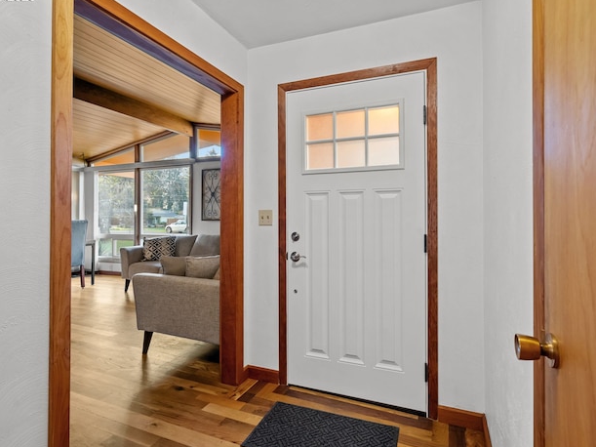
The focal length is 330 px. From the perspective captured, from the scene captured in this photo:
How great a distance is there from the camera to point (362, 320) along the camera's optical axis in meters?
2.13

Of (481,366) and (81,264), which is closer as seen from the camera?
(481,366)

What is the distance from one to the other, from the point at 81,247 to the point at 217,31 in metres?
4.67

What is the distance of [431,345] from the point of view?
1947 mm

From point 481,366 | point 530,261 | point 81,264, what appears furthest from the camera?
point 81,264

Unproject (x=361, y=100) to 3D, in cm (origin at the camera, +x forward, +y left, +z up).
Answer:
(214, -41, 80)

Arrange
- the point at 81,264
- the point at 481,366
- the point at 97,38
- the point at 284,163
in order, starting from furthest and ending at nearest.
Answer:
the point at 81,264 → the point at 97,38 → the point at 284,163 → the point at 481,366

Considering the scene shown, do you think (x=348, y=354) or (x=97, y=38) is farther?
(x=97, y=38)

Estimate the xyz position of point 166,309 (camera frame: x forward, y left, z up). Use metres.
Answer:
(2.63, 1.04, -0.68)

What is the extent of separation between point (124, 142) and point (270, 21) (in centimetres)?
557

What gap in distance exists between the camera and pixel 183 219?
6193mm

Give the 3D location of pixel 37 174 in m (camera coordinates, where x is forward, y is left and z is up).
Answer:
(1.19, 0.92, 0.17)

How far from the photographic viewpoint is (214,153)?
19.7 feet

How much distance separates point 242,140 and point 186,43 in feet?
2.24

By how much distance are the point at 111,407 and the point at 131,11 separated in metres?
2.18

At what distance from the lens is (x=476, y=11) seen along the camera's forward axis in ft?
6.12

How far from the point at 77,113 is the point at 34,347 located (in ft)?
16.4

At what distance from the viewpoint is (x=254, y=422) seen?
190cm

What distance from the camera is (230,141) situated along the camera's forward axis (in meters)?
2.35

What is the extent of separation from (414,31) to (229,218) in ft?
5.53

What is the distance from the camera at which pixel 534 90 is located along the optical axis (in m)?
0.77

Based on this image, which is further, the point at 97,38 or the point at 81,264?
the point at 81,264

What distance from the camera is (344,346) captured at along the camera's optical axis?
2167 millimetres
